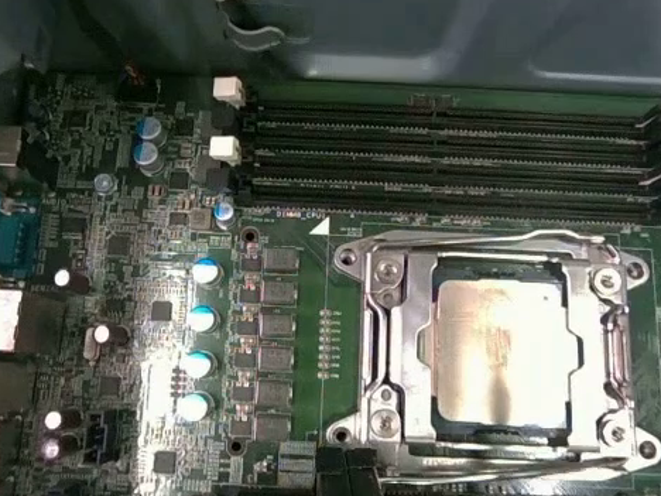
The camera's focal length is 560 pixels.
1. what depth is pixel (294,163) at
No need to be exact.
7 in
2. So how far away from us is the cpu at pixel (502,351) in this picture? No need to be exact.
7 in
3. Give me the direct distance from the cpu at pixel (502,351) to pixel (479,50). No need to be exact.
4 in
